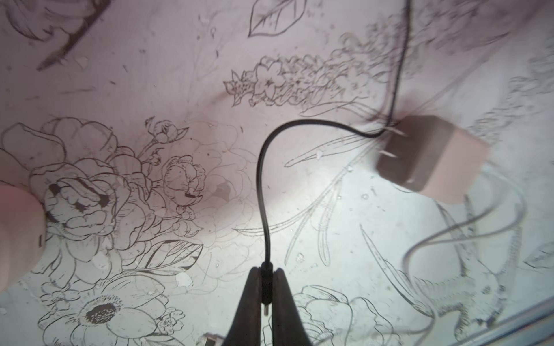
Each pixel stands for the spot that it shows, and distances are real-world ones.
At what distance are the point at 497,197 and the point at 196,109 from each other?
232 mm

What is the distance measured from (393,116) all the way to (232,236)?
0.135m

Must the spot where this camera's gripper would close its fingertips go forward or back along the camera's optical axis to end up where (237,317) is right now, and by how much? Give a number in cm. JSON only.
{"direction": "back", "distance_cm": 3.0}

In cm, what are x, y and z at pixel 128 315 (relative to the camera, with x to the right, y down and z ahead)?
(-10.5, 10.3, 14.7)

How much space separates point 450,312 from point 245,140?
0.231m

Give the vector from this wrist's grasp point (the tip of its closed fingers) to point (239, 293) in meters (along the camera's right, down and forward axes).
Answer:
(-0.022, 0.040, 0.056)

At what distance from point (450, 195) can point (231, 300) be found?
0.164m

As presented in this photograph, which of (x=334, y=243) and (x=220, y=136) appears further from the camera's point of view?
(x=334, y=243)

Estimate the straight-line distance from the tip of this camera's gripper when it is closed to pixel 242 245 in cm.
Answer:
5.0

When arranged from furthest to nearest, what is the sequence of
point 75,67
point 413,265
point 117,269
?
point 413,265, point 117,269, point 75,67

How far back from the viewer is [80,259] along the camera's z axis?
13.4 cm

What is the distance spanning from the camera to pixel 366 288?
0.527ft

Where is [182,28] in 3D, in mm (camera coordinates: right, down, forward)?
(-47, -74, 109)

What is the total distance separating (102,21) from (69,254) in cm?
14.0

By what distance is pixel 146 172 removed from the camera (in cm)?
12.4

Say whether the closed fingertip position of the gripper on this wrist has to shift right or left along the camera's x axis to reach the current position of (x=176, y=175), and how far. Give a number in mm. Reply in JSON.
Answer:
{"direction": "left", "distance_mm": 59}

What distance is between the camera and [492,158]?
0.471 ft

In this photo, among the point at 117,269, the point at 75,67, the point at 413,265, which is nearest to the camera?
the point at 75,67

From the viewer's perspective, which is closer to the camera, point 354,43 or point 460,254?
point 354,43

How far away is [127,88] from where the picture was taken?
11.3 cm

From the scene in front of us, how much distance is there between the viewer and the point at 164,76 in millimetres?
113

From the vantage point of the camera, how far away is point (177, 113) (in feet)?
0.387

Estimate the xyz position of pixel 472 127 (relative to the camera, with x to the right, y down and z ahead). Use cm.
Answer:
(14.4, -2.8, 13.7)

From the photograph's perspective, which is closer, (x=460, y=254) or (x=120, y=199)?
(x=120, y=199)

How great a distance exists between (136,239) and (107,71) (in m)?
0.100

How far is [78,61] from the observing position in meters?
0.108

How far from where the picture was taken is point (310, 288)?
0.156 meters
